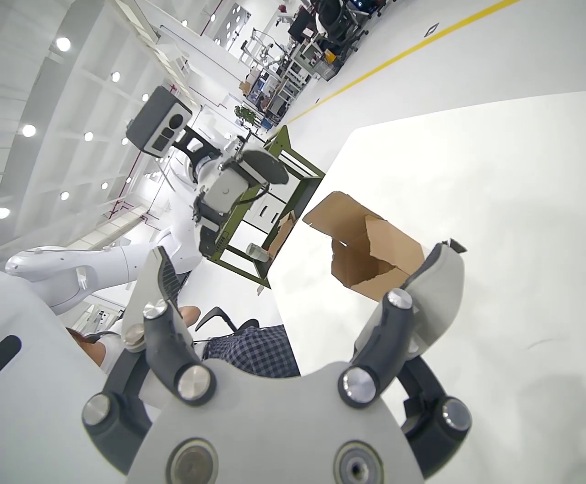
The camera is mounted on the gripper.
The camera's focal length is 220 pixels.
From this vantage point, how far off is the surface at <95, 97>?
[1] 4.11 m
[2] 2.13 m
1
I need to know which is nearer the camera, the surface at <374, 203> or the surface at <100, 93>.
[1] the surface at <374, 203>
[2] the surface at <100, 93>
1
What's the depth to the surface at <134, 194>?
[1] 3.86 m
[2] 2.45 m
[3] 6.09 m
3
